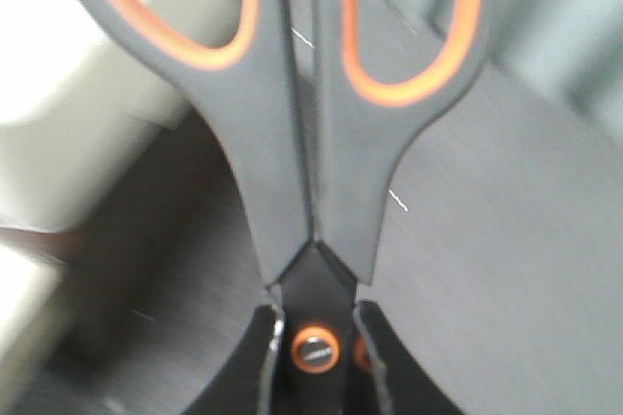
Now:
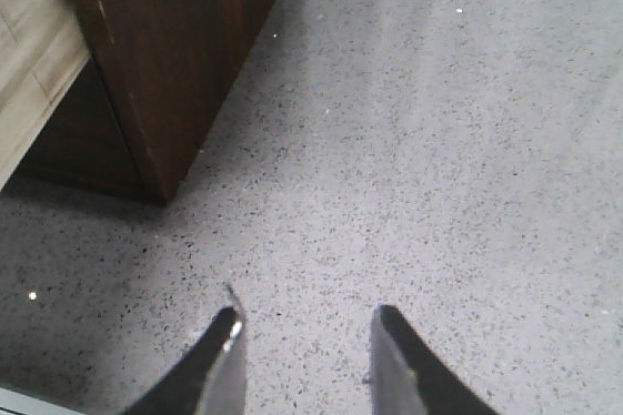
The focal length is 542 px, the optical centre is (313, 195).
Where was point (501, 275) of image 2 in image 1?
out of view
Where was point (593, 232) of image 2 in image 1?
out of view
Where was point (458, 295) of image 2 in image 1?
out of view
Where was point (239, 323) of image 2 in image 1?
on the gripper
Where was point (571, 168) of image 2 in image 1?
out of view
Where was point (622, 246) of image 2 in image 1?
out of view
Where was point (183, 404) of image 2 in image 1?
on the gripper
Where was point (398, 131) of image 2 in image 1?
hidden
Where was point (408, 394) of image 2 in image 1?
on the gripper
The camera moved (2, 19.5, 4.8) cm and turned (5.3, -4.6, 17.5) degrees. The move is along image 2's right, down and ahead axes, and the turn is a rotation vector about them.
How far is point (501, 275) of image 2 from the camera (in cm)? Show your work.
Same point in image 1: out of view, so can't triangulate
Depth by eye ~ 30.9 cm
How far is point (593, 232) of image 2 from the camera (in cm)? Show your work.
Same point in image 1: out of view, so can't triangulate
Depth by eye ~ 32.6 cm
